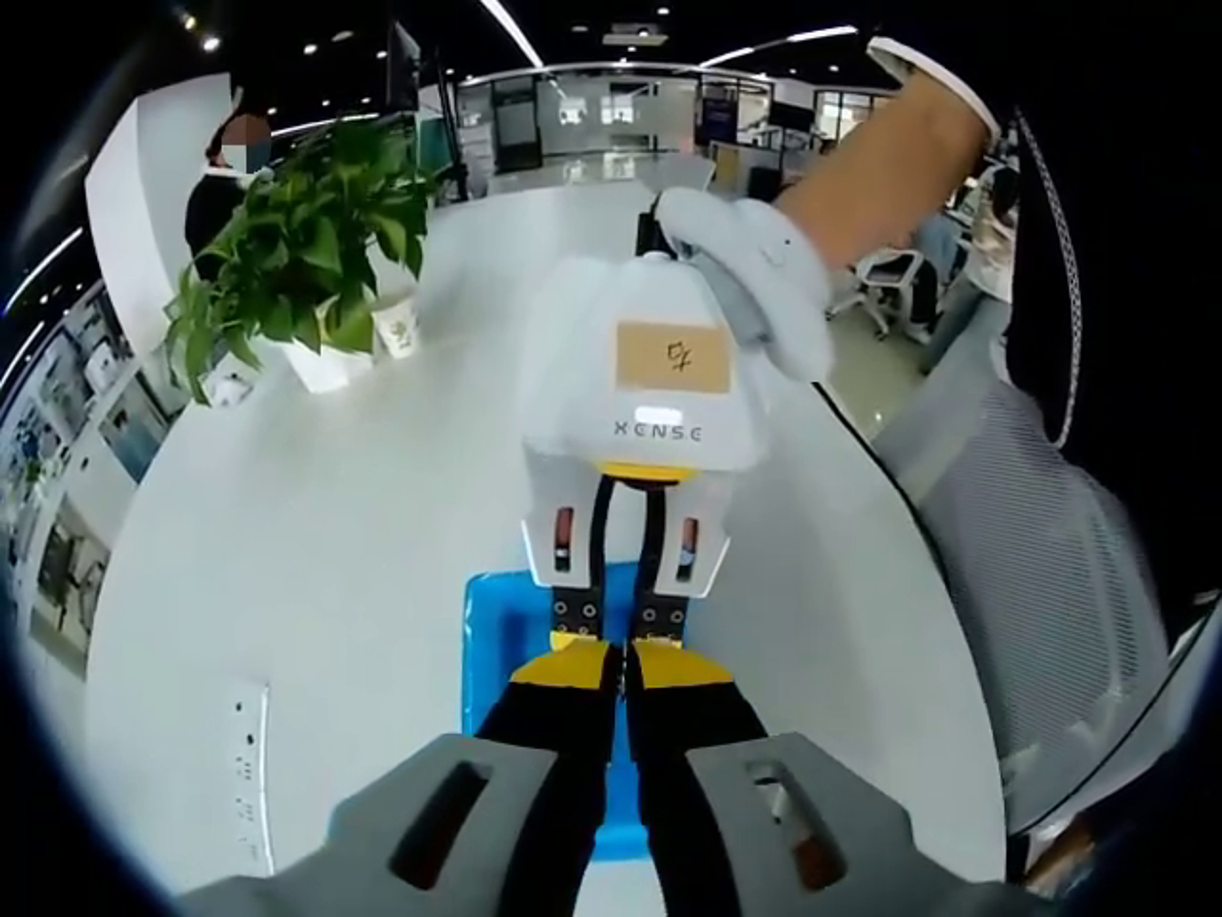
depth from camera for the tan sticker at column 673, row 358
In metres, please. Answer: 0.083 m
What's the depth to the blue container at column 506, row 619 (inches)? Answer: 9.8 in
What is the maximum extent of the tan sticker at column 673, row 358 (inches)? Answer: 1.0 in
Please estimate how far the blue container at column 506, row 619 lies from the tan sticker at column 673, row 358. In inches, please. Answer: 9.0 in
